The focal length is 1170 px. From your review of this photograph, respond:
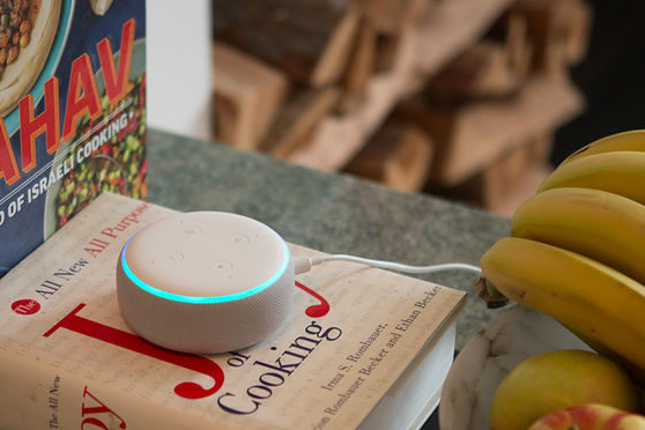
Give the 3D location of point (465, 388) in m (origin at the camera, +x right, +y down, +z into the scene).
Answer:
(0.08, 0.09, 0.63)

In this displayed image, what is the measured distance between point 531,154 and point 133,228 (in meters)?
1.67

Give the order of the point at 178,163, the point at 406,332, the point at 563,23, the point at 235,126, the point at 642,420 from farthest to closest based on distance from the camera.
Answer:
the point at 563,23
the point at 235,126
the point at 178,163
the point at 406,332
the point at 642,420

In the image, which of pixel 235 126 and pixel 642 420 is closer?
pixel 642 420

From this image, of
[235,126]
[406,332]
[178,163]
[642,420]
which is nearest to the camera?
[642,420]

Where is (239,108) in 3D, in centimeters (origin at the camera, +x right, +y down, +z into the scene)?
(-10, -13, 141)

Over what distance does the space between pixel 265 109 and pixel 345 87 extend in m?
0.23

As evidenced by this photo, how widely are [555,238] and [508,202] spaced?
1.67 m

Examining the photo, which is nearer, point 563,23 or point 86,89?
point 86,89

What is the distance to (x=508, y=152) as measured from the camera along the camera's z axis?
224 cm

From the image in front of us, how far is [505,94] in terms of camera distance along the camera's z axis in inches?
85.8

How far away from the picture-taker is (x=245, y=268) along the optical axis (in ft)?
2.15

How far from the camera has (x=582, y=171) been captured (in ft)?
2.17

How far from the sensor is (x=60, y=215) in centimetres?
76

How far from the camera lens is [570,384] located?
59 cm

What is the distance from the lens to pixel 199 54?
122 centimetres

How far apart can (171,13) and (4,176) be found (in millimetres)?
500

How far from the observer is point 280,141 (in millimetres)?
1572

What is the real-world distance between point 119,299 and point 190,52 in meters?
0.59

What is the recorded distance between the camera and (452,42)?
6.27 feet

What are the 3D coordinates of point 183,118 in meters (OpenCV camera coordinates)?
(-0.14, -0.10, 1.21)

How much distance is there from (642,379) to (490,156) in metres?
1.48

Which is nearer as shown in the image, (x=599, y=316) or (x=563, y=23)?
(x=599, y=316)
